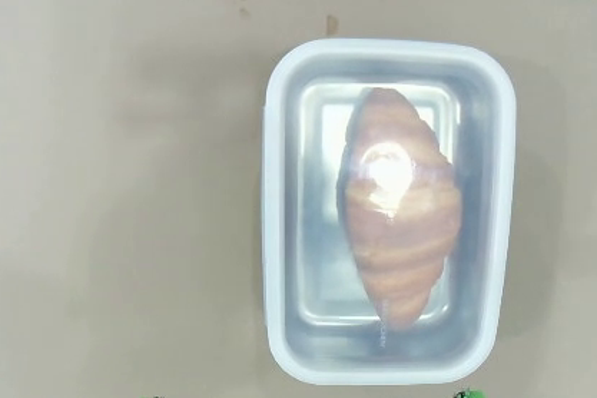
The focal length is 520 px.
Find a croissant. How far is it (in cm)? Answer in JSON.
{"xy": [400, 193], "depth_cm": 28.0}
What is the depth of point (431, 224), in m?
0.284
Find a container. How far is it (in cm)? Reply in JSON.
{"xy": [329, 337], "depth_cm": 35.1}
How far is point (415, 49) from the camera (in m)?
0.256
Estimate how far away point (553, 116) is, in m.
0.305
